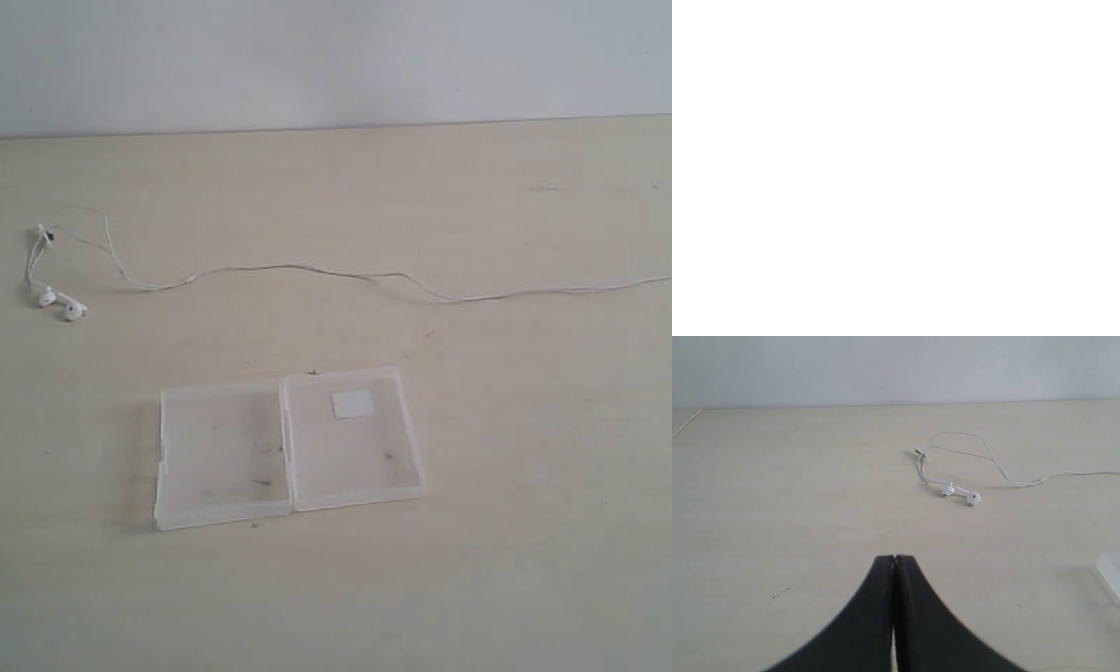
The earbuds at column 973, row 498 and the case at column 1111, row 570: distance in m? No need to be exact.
0.16
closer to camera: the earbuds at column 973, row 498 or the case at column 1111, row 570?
case
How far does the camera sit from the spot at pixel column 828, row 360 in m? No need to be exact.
0.63
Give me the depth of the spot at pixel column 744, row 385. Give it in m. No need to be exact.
0.66
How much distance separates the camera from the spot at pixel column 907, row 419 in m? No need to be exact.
0.63
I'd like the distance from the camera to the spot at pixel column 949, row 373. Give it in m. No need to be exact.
0.65
